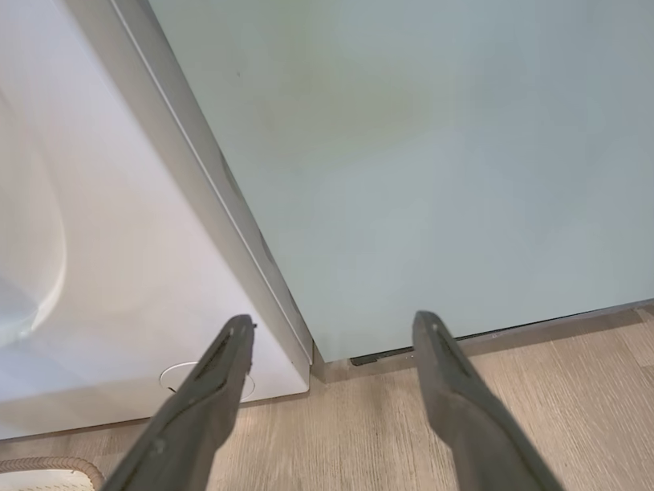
Report the depth value at the washing machine at x=81, y=252. Measure in millimetres. Use a full sentence.
From the look of it, the washing machine at x=81, y=252 is 314mm from the camera.
Can you see whether point x=489, y=179 or point x=380, y=377 is farther from the camera? Use a full sentence.
Between point x=489, y=179 and point x=380, y=377, the more distant from the lens is point x=380, y=377.
Is point x=165, y=355 in front of point x=398, y=4, as seen from the camera?
No
Could you estimate how far point x=38, y=8 is from the camera (millimetres)? Tell me briefly.
The camera depth at point x=38, y=8 is 199mm.
Please compute the straight-line distance between the washing machine at x=81, y=252 and point x=266, y=19. Measure in millimetres. Use a full sentence.
Between the washing machine at x=81, y=252 and point x=266, y=19, the distance is 232mm.
Is point x=266, y=19 less than 350mm away from where the picture was taken?
Yes
